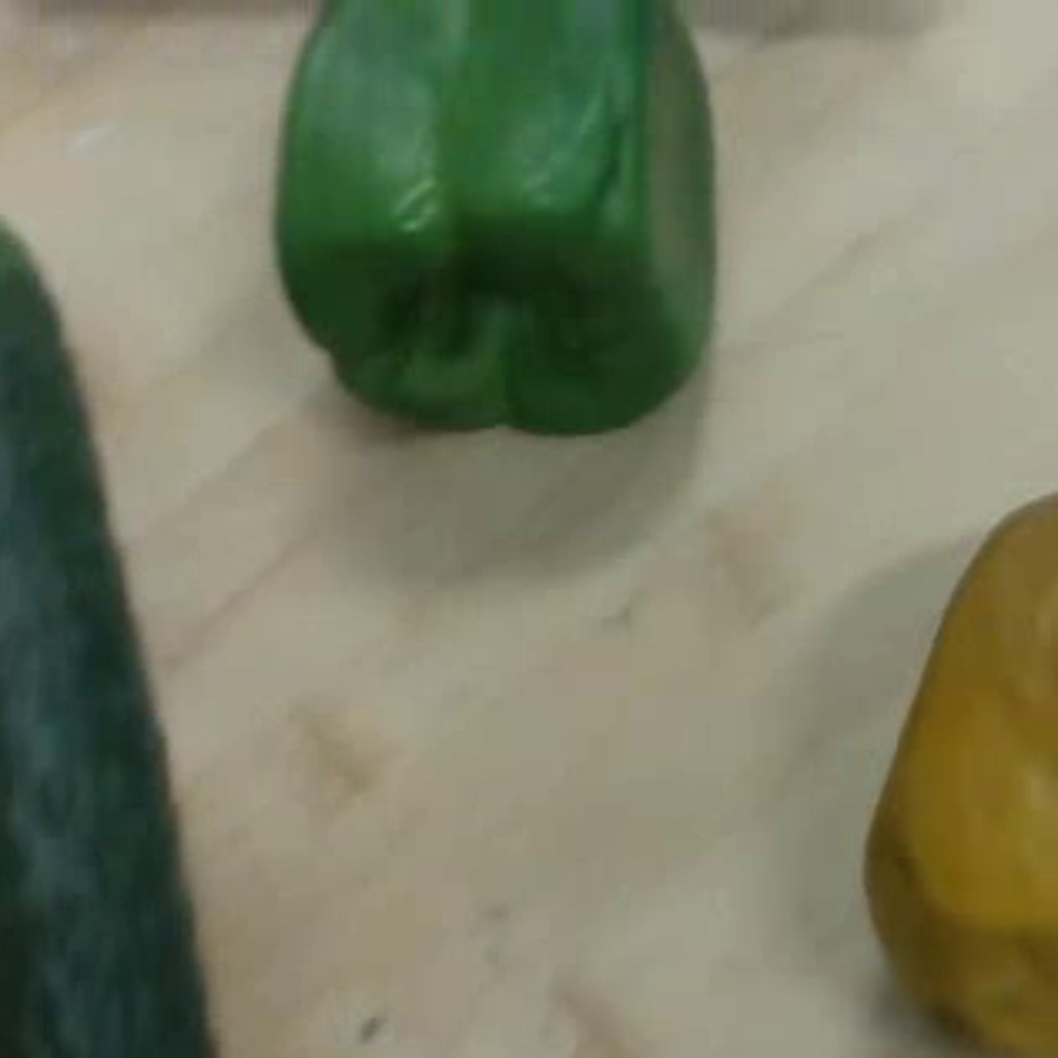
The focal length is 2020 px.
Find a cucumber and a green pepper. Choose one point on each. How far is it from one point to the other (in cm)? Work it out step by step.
Cucumber: at (38, 909), depth ~ 30.4 cm
Green pepper: at (497, 212), depth ~ 31.7 cm
Offset in the image plane ~ 12.7 cm
Depth offset = 31.7 - 30.4 = 1.3 cm
Distance = sqrt(offset in the image plane**2 + depth offset**2) = sqrt(12.7**2 + 1.3**2) = 12.8 cm
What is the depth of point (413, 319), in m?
0.334
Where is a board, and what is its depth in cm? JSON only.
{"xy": [560, 771], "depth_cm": 34.3}
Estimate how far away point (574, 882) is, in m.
0.335
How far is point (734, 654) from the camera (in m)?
0.347
